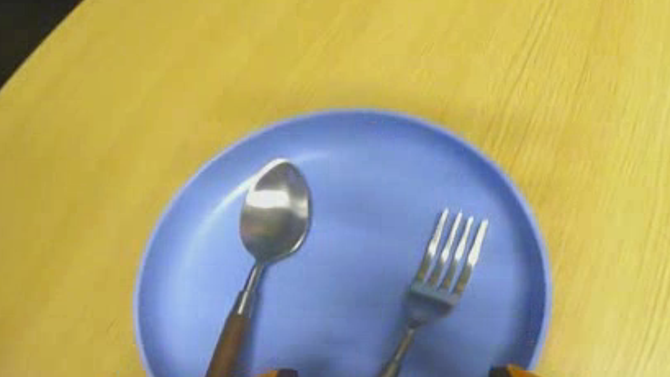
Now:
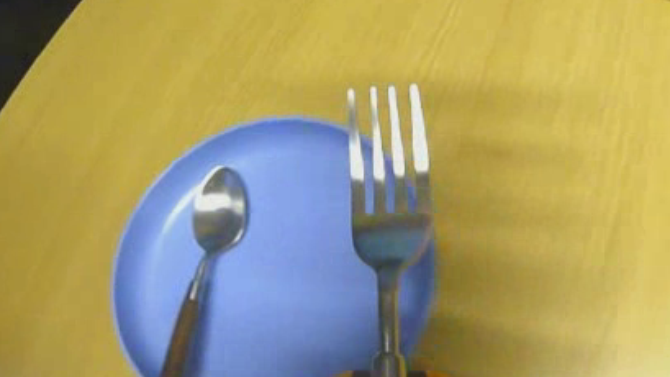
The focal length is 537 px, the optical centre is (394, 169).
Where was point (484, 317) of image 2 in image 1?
[587, 334]
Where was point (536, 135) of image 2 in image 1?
[635, 153]
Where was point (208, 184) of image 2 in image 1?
[264, 178]
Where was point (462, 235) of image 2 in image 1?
[559, 252]
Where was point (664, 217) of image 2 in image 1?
out of view
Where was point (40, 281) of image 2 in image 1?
[36, 274]
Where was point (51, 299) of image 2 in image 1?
[48, 296]
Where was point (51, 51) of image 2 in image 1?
[75, 21]
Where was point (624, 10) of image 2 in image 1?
out of view
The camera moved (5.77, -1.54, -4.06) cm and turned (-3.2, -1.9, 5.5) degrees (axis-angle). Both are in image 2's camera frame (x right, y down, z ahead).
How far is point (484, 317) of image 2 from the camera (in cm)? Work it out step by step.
Match in image 1: (587, 334)
Lens distortion: too large to triangulate
Depth by eye ≈ 27.2 cm
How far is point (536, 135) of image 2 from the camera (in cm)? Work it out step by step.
Match in image 1: (635, 153)
Lens distortion: too large to triangulate
Depth by eye ≈ 32.0 cm
